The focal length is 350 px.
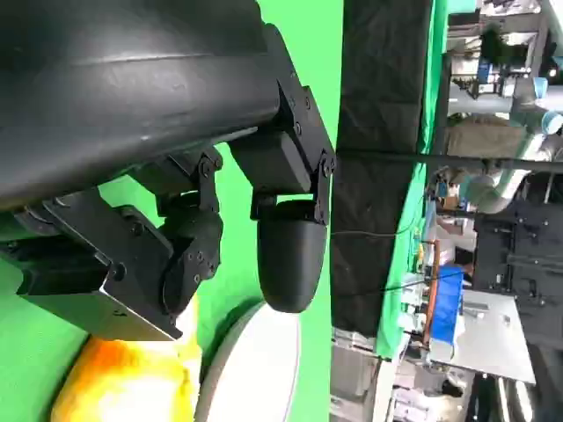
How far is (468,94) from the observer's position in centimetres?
145.2

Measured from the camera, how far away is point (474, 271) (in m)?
2.316

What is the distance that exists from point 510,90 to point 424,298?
2.968 ft

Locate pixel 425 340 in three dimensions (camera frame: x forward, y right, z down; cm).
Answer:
(115.4, 46.6, 43.2)

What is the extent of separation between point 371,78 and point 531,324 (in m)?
2.022

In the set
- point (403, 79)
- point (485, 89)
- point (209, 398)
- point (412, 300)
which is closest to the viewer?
point (209, 398)

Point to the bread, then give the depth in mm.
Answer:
(127, 382), 159 mm

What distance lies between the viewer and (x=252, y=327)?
1.122ft

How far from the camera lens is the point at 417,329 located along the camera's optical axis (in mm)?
1119

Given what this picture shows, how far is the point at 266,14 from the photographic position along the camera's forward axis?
0.311 metres

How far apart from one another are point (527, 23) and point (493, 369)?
548.9 cm

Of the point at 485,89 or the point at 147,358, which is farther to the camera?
the point at 485,89

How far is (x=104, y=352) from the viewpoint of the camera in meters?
0.164

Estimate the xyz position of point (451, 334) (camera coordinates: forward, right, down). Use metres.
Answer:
(1.107, 0.533, 0.396)

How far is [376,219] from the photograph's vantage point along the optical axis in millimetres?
991

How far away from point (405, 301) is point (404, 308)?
0.035m

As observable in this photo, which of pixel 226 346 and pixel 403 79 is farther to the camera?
pixel 403 79

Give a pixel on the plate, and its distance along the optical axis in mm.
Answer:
(252, 368), 359 mm

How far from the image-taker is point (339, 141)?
965 mm
